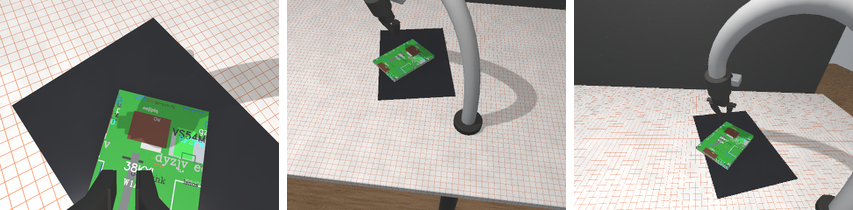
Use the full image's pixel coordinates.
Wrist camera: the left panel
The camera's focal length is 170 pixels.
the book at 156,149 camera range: 21.6 cm
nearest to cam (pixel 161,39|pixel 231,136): Pixel 231,136
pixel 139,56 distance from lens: 26.8 cm
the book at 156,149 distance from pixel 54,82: 17.7 cm
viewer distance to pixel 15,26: 27.4 cm
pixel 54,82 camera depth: 24.7 cm
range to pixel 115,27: 28.4 cm
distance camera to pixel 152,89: 25.2 cm
